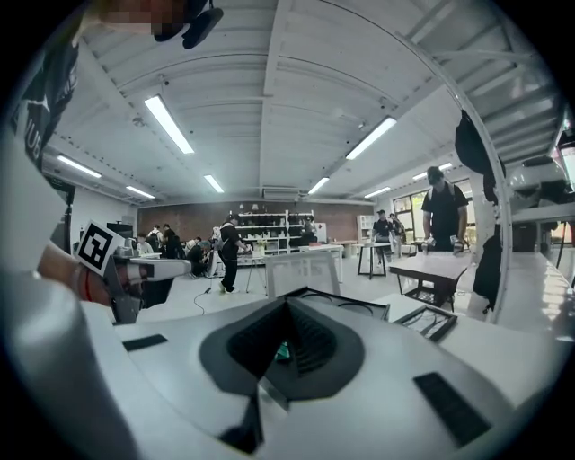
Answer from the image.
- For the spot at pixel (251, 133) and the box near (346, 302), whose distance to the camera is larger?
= spot at pixel (251, 133)
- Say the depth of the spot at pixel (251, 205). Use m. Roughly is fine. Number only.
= 4.82
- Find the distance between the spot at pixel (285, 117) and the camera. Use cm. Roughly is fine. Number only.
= 184
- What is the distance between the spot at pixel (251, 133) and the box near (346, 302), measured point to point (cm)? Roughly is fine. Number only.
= 284
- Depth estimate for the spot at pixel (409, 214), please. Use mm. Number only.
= 4212
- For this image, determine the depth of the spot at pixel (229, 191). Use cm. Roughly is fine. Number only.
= 467
